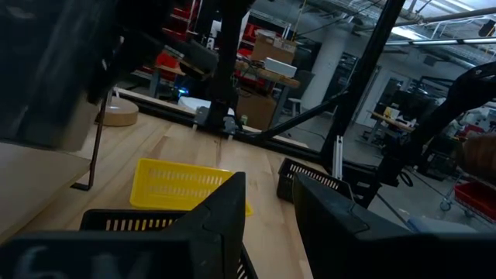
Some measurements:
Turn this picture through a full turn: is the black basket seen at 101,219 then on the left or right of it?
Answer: Left.
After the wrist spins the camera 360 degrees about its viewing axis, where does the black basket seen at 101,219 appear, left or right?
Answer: Left.
